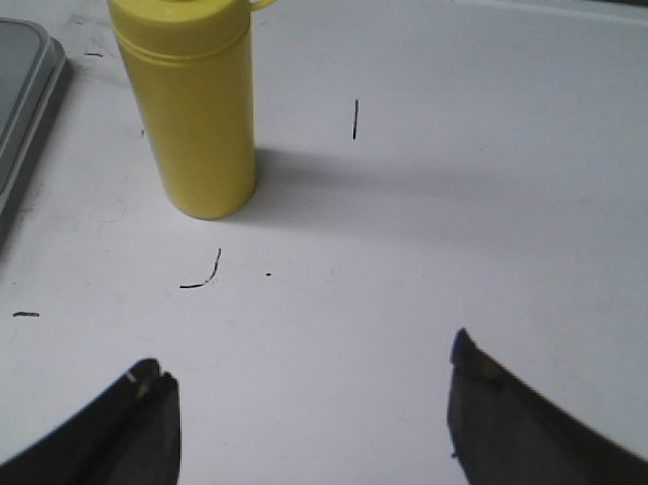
In this picture, the scale at (11, 64) is positioned, with respect to the bottle at (184, 48), to the left.
Pushing the scale at (11, 64) to the bottle at (184, 48) moves it, in depth from the camera, closer
Gripper direction (vertical, image) to get away from the scale at (11, 64): down.
